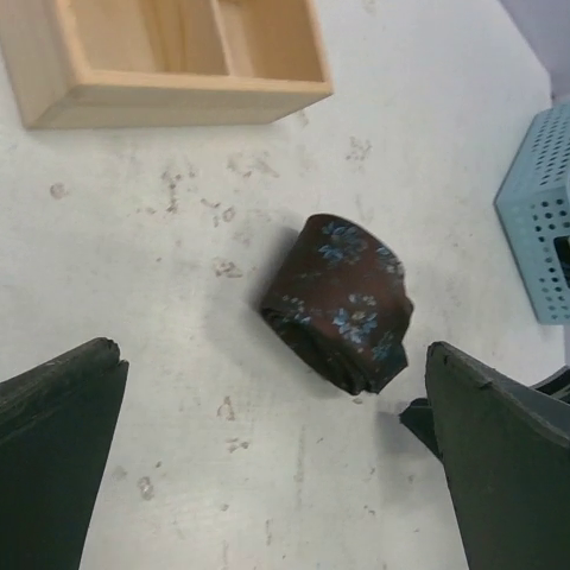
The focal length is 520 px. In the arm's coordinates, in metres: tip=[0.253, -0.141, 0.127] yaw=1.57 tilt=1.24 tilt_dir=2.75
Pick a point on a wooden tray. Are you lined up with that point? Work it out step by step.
Wooden tray: at (245, 48)
Going straight down, the gripper lands at: (81, 361)
Error right in the image ≈ 0.085 m
Error up in the image ≈ 0.197 m
Image right, in the arm's axes = (cos(yaw), sin(yaw)) = (cos(1.57), sin(1.57)) = (0.001, 1.000)
Image up, in the arm's axes = (-sin(yaw), cos(yaw)) = (-1.000, 0.001)
Move = error right · image right + error up · image up = 0.085 · (0.001, 1.000) + 0.197 · (-1.000, 0.001) = (-0.197, 0.085) m
Target = tip + move = (0.253, -0.141) + (-0.197, 0.085) = (0.056, -0.056) m
Length of the move = √((-0.197)² + 0.085²) = 0.215 m
Lined up (within 0.02 m)? 0.215 ≥ 0.02, so no
